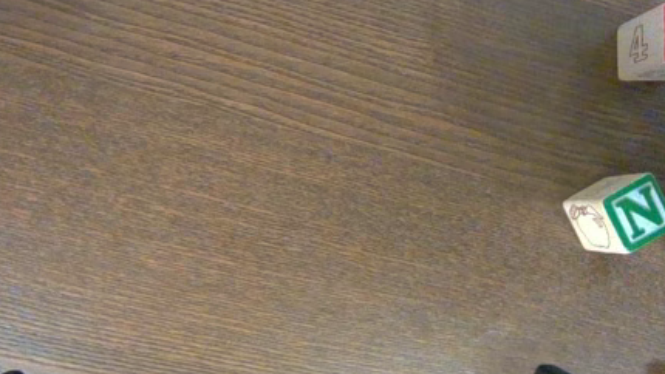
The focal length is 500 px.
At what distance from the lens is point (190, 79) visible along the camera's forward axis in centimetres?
25.3

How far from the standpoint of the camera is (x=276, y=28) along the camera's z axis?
0.262 m

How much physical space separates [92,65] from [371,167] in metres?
0.151

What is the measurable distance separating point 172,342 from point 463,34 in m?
0.220

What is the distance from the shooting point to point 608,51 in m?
0.291

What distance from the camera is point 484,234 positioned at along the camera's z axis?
10.70 inches

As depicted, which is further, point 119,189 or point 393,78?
point 393,78

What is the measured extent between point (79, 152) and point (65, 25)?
0.064 metres

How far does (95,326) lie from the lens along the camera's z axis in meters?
0.235

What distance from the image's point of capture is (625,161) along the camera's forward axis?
288 millimetres

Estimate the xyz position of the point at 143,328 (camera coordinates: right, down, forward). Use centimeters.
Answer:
(-9.5, 7.1, 23.9)

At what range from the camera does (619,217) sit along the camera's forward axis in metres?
0.251

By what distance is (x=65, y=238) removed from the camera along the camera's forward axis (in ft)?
0.775

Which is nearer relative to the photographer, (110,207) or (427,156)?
(110,207)

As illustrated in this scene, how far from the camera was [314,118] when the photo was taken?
261mm

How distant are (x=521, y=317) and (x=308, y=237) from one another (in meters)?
0.122

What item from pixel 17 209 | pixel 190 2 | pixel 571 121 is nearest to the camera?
pixel 17 209

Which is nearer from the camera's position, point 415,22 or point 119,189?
point 119,189

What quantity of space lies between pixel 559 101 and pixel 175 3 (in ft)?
0.683

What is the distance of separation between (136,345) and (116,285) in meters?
0.032

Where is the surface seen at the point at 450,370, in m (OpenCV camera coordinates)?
(0.061, 0.096, 0.263)

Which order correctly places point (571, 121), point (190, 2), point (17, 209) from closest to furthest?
1. point (17, 209)
2. point (190, 2)
3. point (571, 121)

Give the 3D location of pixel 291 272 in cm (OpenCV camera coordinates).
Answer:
(-2.1, 4.4, 25.3)
